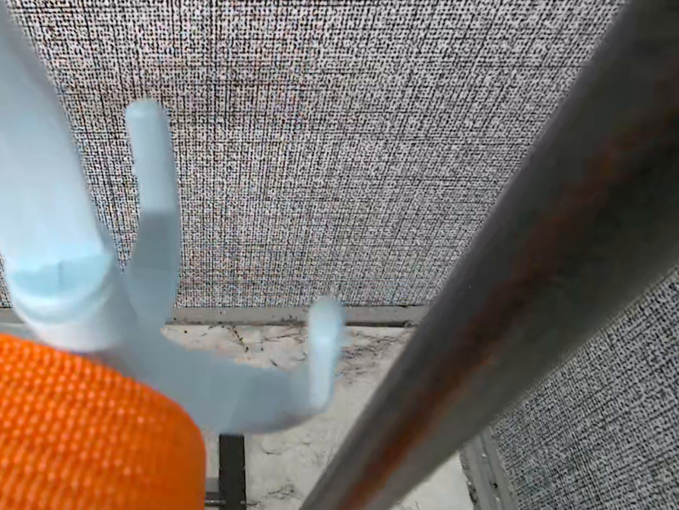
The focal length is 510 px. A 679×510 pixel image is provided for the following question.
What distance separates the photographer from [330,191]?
0.528 metres

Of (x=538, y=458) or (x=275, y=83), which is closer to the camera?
(x=275, y=83)

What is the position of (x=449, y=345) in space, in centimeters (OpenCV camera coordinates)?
(1.4, 1.1, 7.5)

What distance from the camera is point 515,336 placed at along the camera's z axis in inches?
2.68

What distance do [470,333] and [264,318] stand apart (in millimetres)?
580

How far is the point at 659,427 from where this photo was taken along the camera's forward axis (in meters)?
0.457

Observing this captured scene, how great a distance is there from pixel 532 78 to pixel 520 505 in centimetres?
41.0

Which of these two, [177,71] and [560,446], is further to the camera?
[560,446]

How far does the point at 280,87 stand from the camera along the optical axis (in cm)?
42.2

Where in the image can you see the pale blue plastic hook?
(72, 291)

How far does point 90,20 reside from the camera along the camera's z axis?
343 mm

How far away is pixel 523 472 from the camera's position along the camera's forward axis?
0.608 meters

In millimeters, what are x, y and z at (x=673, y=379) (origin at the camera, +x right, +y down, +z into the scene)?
(228, 84, 447)

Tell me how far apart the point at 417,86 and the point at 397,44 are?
0.145ft

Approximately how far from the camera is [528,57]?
446mm

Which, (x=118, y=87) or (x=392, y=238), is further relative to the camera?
(x=392, y=238)

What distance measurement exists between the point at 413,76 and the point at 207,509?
1.363 ft

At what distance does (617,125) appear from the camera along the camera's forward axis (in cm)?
5.1
